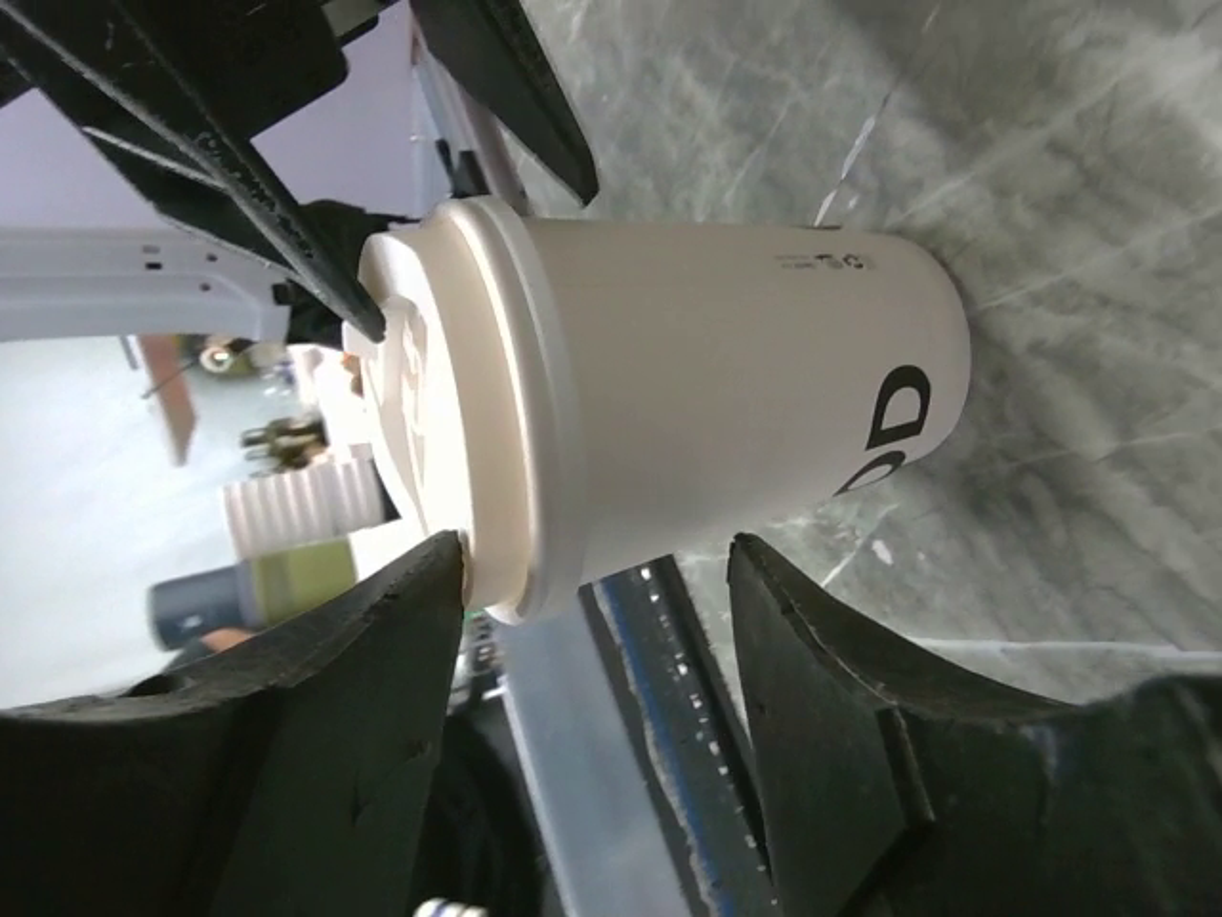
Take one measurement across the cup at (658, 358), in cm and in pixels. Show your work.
True span ≈ 6.6 cm
Edges: (603, 222), (729, 534)
Span in the image = √((729 - 603)² + (534 - 222)²) = 336 px
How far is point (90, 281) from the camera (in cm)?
39.9
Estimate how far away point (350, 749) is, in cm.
8.7
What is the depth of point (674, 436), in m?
0.131
